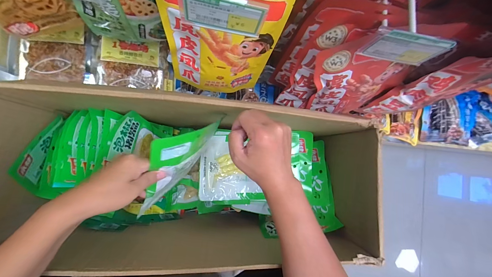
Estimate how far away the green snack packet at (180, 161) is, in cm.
42.0
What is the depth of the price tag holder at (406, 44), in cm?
23.9
